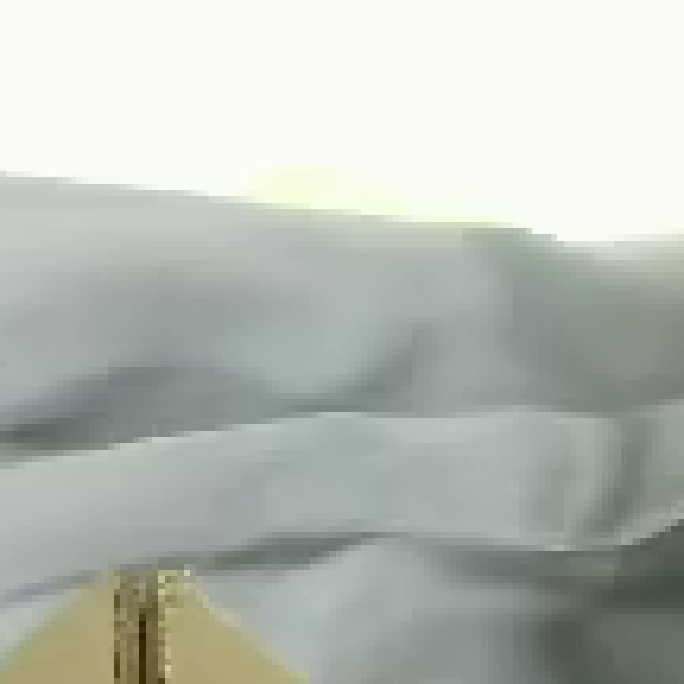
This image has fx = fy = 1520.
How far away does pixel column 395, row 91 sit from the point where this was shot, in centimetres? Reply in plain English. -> It's roughly 37.6 centimetres from the lens.
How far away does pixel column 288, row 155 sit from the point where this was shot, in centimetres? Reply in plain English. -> It's roughly 35.9 centimetres from the lens.
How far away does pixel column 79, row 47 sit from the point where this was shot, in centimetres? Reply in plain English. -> It's roughly 32.0 centimetres from the lens.
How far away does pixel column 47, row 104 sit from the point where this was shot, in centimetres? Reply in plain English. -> It's roughly 31.7 centimetres from the lens.
